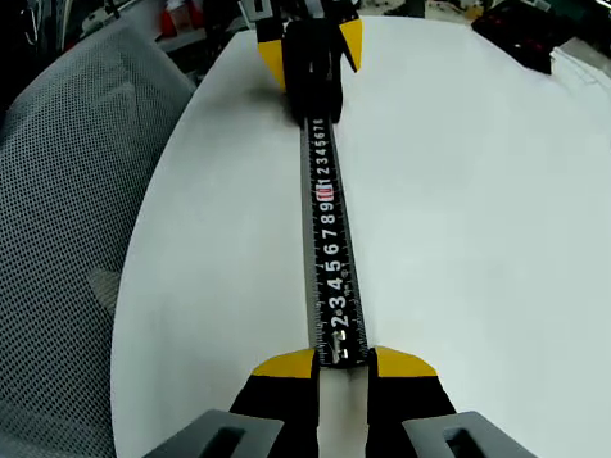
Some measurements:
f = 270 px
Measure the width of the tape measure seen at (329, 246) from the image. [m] Approximately 0.026 m.
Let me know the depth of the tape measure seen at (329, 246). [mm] I'd estimate 147 mm.
